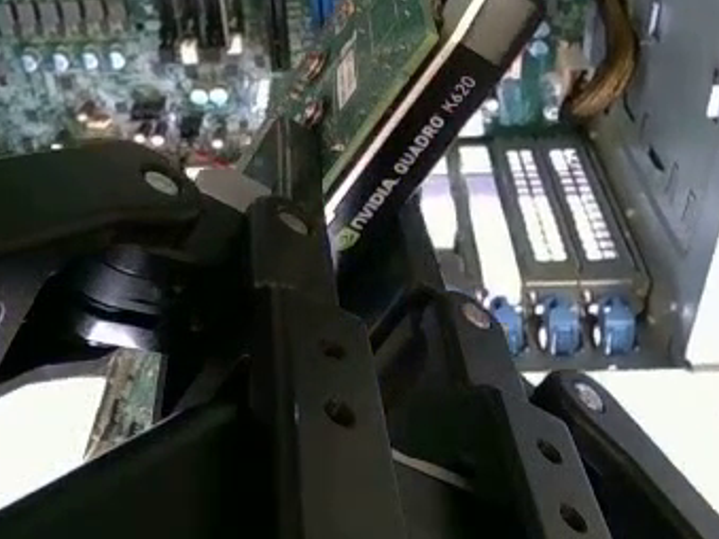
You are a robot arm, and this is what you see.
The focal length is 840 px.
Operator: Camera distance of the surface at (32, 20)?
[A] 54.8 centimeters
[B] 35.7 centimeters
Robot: [B] 35.7 centimeters
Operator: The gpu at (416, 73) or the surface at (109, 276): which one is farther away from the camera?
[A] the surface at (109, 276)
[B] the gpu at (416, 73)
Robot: [B] the gpu at (416, 73)
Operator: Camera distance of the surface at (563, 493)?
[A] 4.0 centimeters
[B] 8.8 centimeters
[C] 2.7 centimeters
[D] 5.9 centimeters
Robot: [B] 8.8 centimeters
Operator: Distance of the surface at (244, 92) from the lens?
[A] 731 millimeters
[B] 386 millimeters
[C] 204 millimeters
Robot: [B] 386 millimeters
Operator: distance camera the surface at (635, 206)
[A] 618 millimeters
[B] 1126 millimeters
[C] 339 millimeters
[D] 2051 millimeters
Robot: [C] 339 millimeters
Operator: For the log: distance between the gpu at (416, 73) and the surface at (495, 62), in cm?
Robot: 1.2 centimeters
